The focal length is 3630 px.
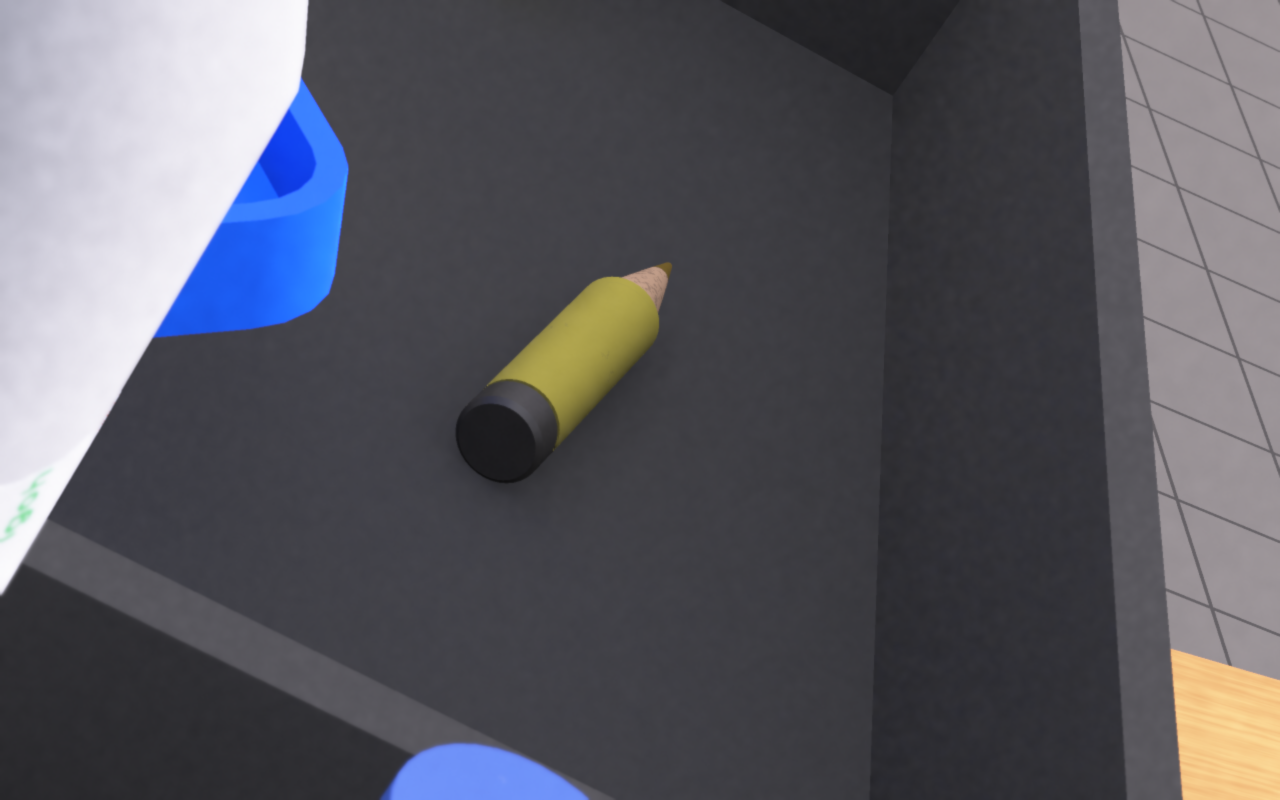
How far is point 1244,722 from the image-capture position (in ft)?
2.15

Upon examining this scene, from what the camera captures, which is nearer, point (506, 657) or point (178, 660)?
point (178, 660)

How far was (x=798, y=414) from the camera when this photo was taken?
2.274 ft

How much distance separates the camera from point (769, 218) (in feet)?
2.45

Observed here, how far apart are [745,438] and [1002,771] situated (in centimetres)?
13.2

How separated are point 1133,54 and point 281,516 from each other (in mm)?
399

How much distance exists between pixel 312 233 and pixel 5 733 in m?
0.10

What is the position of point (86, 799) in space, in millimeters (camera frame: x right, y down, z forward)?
(-68, 49, 443)

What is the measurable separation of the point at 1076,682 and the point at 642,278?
0.15 meters

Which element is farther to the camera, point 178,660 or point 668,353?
point 668,353

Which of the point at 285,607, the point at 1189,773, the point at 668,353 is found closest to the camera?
the point at 285,607

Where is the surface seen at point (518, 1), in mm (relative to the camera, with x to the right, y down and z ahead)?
(-25, -84, 761)

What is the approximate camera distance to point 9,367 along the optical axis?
0.969ft

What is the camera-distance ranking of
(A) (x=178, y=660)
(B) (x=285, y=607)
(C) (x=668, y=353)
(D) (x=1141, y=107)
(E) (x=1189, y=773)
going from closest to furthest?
(A) (x=178, y=660)
(B) (x=285, y=607)
(E) (x=1189, y=773)
(C) (x=668, y=353)
(D) (x=1141, y=107)

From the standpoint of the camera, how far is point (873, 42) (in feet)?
2.67

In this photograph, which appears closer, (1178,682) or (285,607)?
(285,607)

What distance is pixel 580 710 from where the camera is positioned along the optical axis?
0.59 m

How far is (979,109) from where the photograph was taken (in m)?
0.75

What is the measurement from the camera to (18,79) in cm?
27.6

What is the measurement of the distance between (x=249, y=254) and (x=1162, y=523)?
0.941ft

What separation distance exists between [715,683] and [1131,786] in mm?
113

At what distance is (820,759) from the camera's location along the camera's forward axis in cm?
61.1

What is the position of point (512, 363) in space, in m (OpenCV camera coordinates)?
(-0.022, -0.006, 0.631)
